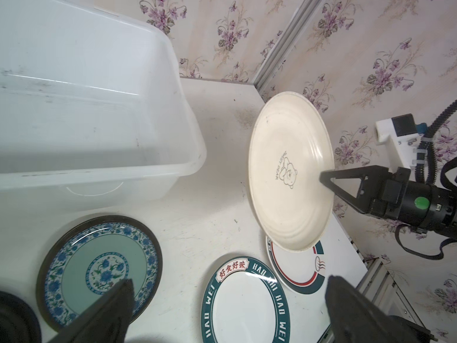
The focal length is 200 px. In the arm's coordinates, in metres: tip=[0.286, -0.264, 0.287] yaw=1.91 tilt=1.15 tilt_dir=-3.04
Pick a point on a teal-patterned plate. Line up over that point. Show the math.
Teal-patterned plate: at (108, 250)
Spot straight below the gripper: (146, 316)
Error right in the picture ≈ -0.075 m
Error up in the picture ≈ 0.077 m
Picture right, in the arm's axes = (cos(yaw), sin(yaw)) = (cos(1.91), sin(1.91)) = (-0.333, 0.943)
Picture up, in the arm's axes = (-sin(yaw), cos(yaw)) = (-0.943, -0.333)
Move = error right × picture right + error up × picture up = -0.075 × (-0.333, 0.943) + 0.077 × (-0.943, -0.333) = (-0.048, -0.096) m
Goal = tip + move = (0.286, -0.264) + (-0.048, -0.096) = (0.238, -0.360) m
Distance to move = √((-0.048)² + (-0.096)²) = 0.107 m
Lined up before moving (within 0.02 m)? 0.107 ≥ 0.02, so no
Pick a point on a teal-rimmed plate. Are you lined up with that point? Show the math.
Teal-rimmed plate: at (244, 313)
Spot straight below the gripper: (146, 316)
Error right in the picture ≈ 0.170 m
Error up in the picture ≈ 0.006 m
Picture right, in the arm's axes = (cos(yaw), sin(yaw)) = (cos(1.91), sin(1.91)) = (-0.333, 0.943)
Picture up, in the arm's axes = (-sin(yaw), cos(yaw)) = (-0.943, -0.333)
Move = error right × picture right + error up × picture up = 0.170 × (-0.333, 0.943) + 0.006 × (-0.943, -0.333) = (-0.062, 0.158) m
Goal = tip + move = (0.286, -0.264) + (-0.062, 0.158) = (0.224, -0.106) m
Distance to move = √((-0.062)² + 0.158²) = 0.170 m
Lined up (within 0.02 m)? 0.170 ≥ 0.02, so no
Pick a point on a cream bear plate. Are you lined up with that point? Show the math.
Cream bear plate: at (290, 146)
Spot straight below the gripper: (146, 316)
Error right in the picture ≈ 0.123 m
Error up in the picture ≈ 0.188 m
Picture right, in the arm's axes = (cos(yaw), sin(yaw)) = (cos(1.91), sin(1.91)) = (-0.333, 0.943)
Picture up, in the arm's axes = (-sin(yaw), cos(yaw)) = (-0.943, -0.333)
Move = error right × picture right + error up × picture up = 0.123 × (-0.333, 0.943) + 0.188 × (-0.943, -0.333) = (-0.218, 0.053) m
Goal = tip + move = (0.286, -0.264) + (-0.218, 0.053) = (0.068, -0.211) m
Distance to move = √((-0.218)² + 0.053²) = 0.224 m
Lined up (within 0.02 m)? 0.224 ≥ 0.02, so no
